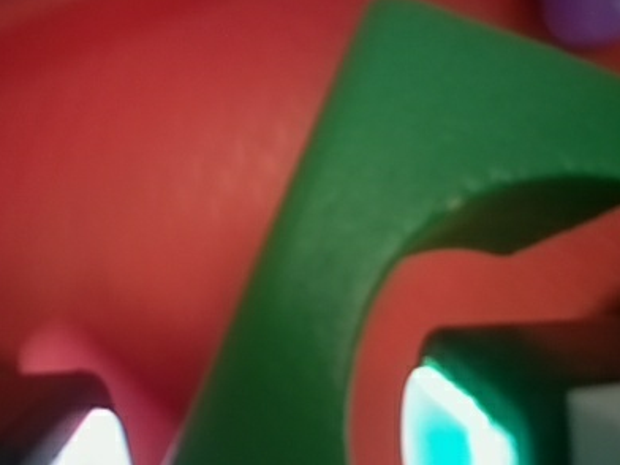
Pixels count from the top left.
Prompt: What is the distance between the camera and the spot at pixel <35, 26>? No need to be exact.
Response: The camera is 0.11 metres from the spot at pixel <35, 26>.

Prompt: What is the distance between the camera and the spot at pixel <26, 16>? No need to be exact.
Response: The camera is 0.11 metres from the spot at pixel <26, 16>.

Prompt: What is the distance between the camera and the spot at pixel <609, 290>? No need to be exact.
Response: The camera is 0.14 metres from the spot at pixel <609, 290>.

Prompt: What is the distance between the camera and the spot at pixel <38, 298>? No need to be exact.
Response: The camera is 0.12 metres from the spot at pixel <38, 298>.

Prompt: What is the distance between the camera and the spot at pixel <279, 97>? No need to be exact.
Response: The camera is 0.13 metres from the spot at pixel <279, 97>.

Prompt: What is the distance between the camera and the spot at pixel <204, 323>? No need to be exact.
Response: The camera is 0.12 metres from the spot at pixel <204, 323>.

